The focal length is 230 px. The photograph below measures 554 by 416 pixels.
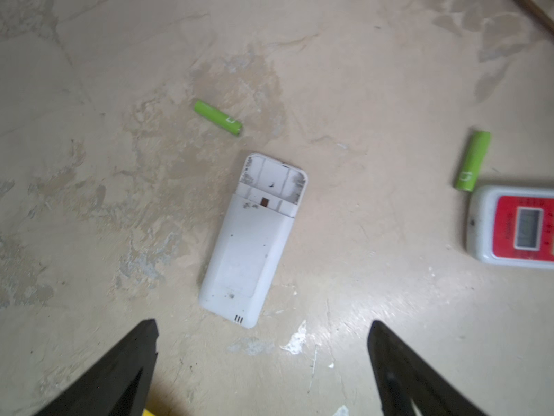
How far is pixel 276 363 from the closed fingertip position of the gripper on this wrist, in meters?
0.137

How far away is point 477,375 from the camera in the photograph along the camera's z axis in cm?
20.2

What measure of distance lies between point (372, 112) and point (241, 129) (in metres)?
0.109

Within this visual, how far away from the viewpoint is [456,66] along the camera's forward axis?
192mm

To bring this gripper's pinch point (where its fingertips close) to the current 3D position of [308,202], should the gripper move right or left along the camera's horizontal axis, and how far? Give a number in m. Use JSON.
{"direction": "right", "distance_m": 0.033}

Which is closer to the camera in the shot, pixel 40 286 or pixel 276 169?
pixel 276 169

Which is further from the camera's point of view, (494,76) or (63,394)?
(494,76)

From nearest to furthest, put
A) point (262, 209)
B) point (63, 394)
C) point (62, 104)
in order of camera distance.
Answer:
point (63, 394) → point (262, 209) → point (62, 104)

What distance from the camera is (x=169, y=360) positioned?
0.694 ft

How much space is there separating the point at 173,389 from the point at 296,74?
11.20 inches

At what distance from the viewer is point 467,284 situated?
7.83 inches

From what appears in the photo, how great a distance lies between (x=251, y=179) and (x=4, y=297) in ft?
0.895

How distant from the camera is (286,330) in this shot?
206 mm

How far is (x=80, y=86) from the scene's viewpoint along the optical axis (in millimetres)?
203

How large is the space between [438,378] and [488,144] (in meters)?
0.185

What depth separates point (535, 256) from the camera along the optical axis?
7.07 inches

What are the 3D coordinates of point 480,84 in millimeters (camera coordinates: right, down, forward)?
(158, -90, 192)

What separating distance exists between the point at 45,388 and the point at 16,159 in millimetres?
213

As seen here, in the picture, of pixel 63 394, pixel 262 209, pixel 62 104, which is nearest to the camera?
pixel 63 394

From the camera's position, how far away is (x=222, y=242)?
18.7 cm

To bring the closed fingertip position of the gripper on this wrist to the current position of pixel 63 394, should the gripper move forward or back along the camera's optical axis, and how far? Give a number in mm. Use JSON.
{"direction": "back", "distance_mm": 35}

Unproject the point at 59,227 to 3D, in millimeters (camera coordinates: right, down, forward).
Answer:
(-209, 17, 210)

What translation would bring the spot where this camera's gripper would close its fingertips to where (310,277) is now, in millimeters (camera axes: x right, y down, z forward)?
(35, 7, 108)

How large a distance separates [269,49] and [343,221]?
0.493 feet

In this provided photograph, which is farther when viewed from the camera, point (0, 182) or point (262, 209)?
point (0, 182)

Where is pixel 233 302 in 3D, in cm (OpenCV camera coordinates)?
(-3.6, 7.1, 18.9)

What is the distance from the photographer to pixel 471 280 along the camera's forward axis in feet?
0.651
